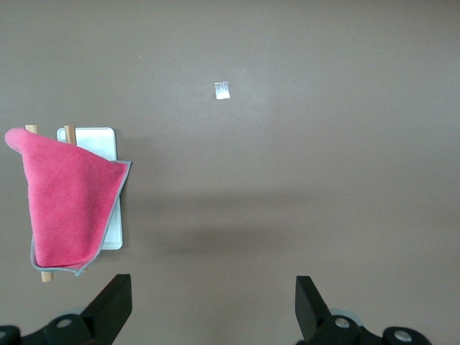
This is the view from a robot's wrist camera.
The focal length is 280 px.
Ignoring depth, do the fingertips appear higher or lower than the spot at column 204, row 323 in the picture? higher
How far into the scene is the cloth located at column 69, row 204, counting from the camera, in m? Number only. 0.434
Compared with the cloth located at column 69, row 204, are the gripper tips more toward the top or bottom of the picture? bottom
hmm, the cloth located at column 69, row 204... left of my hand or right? left
